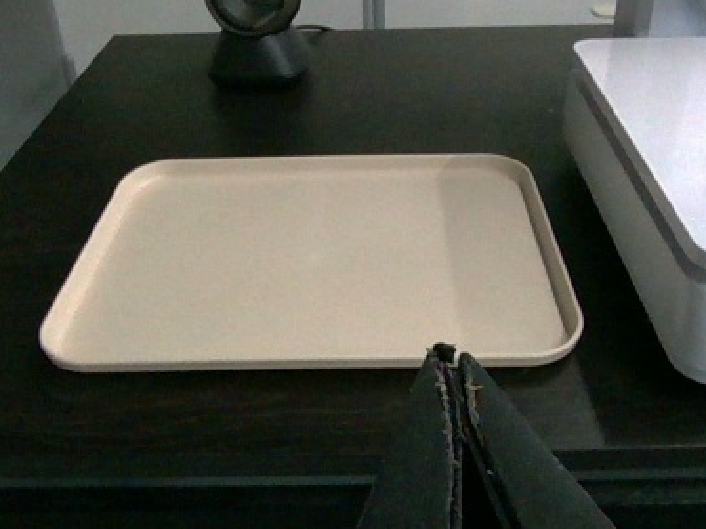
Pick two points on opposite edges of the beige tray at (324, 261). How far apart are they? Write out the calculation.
Actual size: about 30.2 cm
Edges: (76, 265), (560, 258)
Size in pixels = sqrt((560 - 76)^2 + (265 - 258)^2) = 484 px
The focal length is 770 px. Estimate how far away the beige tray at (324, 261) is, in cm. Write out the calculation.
Depth = focal length * actual size / size in pixels = 770 * 30.2 / 484 = 48.0 cm
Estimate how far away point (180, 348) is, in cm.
43.0
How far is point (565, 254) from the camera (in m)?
0.491
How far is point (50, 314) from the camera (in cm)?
44.0
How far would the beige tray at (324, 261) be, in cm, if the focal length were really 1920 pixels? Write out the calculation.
Depth = focal length * actual size / size in pixels = 1920 * 30.2 / 484 = 119.8 cm
